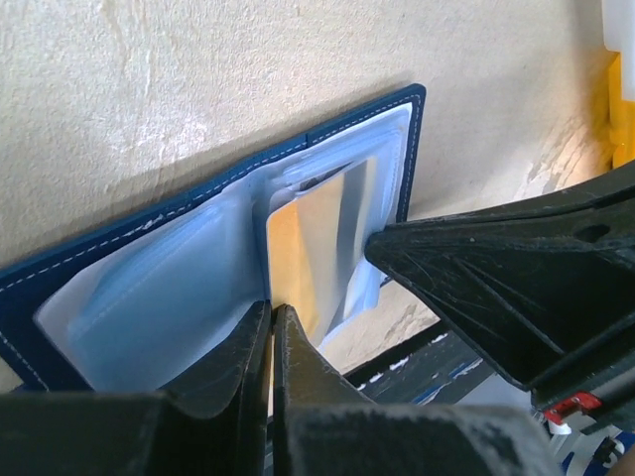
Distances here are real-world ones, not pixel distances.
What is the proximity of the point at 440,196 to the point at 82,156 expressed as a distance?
17.5 centimetres

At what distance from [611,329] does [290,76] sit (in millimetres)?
128

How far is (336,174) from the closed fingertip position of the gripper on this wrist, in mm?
54

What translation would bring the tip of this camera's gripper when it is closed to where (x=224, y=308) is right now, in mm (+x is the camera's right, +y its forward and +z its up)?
(-18, 4, 0)

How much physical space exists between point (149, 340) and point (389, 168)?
4.37 inches

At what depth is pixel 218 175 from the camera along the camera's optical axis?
0.130m

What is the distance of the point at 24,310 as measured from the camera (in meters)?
0.105

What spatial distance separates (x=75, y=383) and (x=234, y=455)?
0.089 meters

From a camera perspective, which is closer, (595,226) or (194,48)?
(194,48)

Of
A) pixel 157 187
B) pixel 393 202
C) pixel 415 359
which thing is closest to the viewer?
pixel 157 187

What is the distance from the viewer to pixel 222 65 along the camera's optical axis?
0.116m

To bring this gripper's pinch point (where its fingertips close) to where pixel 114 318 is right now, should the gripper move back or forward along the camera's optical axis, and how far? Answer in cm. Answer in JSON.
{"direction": "back", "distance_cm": 2.5}

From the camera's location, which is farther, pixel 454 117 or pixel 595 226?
pixel 454 117

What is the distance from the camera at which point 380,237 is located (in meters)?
0.178

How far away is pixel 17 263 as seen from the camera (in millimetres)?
102

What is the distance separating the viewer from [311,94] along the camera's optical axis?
0.141 meters

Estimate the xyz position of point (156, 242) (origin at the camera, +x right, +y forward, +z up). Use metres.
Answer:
(-0.047, 0.122, -0.001)

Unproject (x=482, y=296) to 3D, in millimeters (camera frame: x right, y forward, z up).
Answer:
(63, 167, -22)

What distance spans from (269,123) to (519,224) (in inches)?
3.68

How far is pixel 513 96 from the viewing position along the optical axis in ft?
0.759

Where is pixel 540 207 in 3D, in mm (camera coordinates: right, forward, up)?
(81, 158, 11)

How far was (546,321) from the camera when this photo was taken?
6.14 inches

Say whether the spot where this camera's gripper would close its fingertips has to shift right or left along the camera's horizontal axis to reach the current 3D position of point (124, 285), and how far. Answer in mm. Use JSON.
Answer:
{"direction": "left", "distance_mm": 41}

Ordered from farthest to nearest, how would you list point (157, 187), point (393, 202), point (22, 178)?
point (393, 202) > point (157, 187) > point (22, 178)

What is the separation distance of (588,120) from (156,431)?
0.372 metres

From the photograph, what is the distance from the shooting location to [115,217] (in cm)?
11.5

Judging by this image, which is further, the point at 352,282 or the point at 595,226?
the point at 352,282
